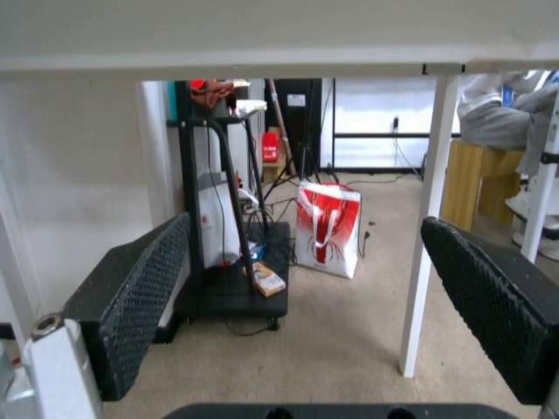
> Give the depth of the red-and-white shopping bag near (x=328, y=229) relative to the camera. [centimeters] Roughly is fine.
126 centimeters
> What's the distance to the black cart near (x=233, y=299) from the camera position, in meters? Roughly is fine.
1.04 meters
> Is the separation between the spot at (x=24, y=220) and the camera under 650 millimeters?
no
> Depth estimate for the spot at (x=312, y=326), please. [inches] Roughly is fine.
41 inches
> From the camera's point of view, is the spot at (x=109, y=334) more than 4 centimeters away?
yes
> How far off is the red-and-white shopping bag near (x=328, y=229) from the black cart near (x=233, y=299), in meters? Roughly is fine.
0.48 meters
